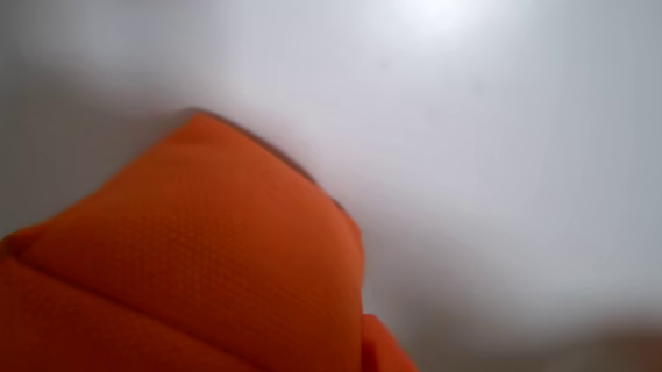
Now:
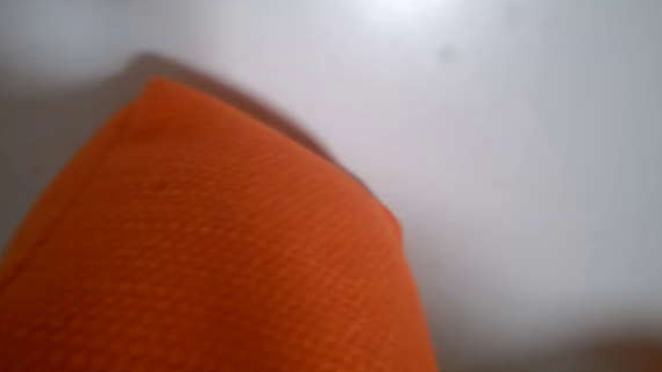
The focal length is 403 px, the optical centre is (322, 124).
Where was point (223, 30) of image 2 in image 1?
[308, 89]
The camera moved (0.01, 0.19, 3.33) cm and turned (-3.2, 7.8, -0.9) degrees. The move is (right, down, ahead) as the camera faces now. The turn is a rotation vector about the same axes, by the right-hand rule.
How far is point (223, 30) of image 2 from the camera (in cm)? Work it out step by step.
Same point in image 1: (308, 89)
Lens distortion: small
Corrected for the turn = (308, 89) rotated by (3.2, -7.8, 0.9) degrees = (253, 65)
Parallax in y = 65 - 30 = 35 px
Pixels from centre = 65 - 124 = -59 px
Depth = (focal length · move down - pixels from centre · move ahead) / parallax = (403 · 0.19 - (-59) · 3.33) / 35 = (76.57 - (-196.47)) / 35 = 273.04 / 35 = 7.8 cm
